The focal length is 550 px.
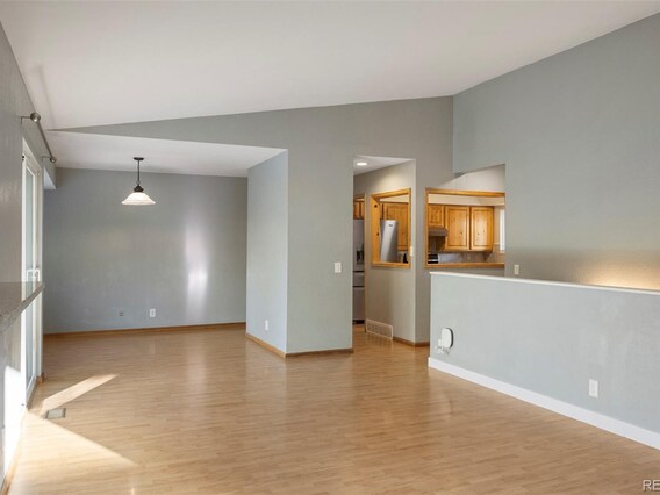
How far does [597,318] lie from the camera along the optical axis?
4.07 m

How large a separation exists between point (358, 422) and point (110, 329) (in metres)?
5.26

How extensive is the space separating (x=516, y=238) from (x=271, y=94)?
124 inches

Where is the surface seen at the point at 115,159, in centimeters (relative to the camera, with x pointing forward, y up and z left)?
(708, 112, 273)

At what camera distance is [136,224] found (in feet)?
27.1

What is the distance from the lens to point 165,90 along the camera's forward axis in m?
4.53

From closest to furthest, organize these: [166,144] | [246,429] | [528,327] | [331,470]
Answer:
[331,470] < [246,429] < [528,327] < [166,144]

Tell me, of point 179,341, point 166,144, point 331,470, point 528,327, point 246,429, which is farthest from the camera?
point 179,341

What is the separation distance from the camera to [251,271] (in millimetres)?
7700

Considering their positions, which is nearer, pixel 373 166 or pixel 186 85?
pixel 186 85

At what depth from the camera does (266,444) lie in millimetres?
3686

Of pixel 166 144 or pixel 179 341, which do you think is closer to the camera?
pixel 166 144

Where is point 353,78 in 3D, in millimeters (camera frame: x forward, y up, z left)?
(5246, 1616, -229)

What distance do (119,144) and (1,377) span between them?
3614 mm

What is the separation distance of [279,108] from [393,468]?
4.21 metres

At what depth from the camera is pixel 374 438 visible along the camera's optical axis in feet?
12.4

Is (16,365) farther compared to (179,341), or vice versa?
(179,341)

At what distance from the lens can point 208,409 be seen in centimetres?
446

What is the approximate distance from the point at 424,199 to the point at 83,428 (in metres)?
4.71

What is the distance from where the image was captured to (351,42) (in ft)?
13.3

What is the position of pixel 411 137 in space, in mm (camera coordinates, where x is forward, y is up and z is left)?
(7030, 1411, -1054)

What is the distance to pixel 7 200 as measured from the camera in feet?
9.91

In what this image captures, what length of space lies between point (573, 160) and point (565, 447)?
3.05 m
